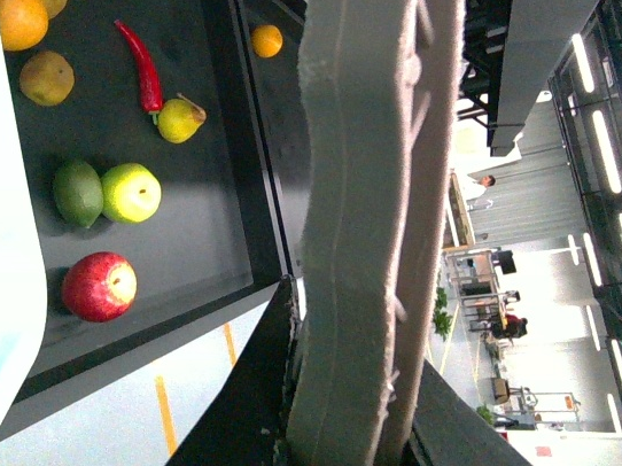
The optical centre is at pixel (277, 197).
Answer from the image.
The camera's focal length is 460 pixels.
What is the position of the pear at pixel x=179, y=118 expressed in the camera frame? Axes: x right, y down, z forward. Answer in millimeters. (-155, -121, 728)
Taking the camera as the origin, where is the red chili? Express it as x, y, z in millimeters along x right, y down, z forward. (-197, -160, 719)
